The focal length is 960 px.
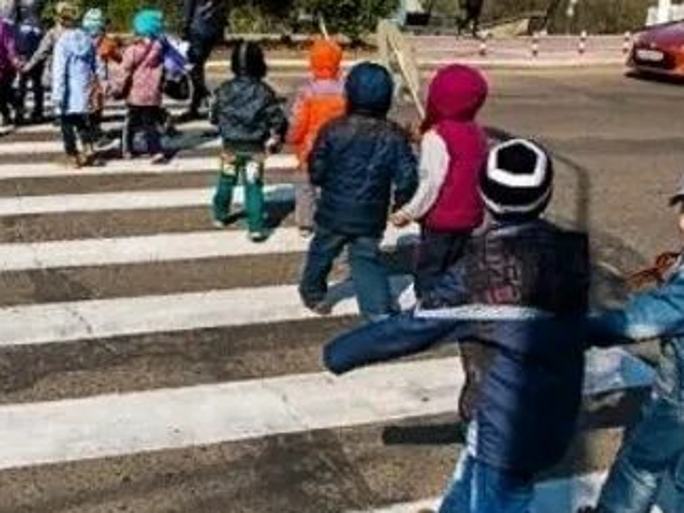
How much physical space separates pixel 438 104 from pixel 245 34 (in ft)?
49.1

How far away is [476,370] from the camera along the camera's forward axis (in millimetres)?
2936

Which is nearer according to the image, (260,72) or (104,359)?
(104,359)

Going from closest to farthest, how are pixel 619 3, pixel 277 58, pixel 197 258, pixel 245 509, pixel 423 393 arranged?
pixel 245 509 < pixel 423 393 < pixel 197 258 < pixel 277 58 < pixel 619 3

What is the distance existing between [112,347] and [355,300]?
1568 millimetres

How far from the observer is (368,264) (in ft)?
16.8

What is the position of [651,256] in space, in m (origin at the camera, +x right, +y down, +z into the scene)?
(2.16, -0.02, 7.21)

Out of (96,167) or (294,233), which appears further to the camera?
(96,167)

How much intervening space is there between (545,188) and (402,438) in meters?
1.85

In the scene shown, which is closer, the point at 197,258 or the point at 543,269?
the point at 543,269

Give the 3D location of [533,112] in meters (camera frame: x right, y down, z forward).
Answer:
(2.59, -2.00, 13.62)

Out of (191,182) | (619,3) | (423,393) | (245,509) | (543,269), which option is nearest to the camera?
(543,269)

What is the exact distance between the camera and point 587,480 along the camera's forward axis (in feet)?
13.3

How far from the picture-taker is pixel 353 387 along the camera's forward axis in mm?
4703

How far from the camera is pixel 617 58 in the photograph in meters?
22.1

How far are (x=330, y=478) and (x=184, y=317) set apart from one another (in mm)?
1733

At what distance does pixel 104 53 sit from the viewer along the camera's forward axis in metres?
9.34

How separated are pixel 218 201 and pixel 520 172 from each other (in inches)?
179

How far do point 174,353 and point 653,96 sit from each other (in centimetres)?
1352

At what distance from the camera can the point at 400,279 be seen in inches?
247

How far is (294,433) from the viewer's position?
4.21 metres

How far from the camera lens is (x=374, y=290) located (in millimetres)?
5116

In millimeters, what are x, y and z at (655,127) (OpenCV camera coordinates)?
(3998, -1693, 13022)
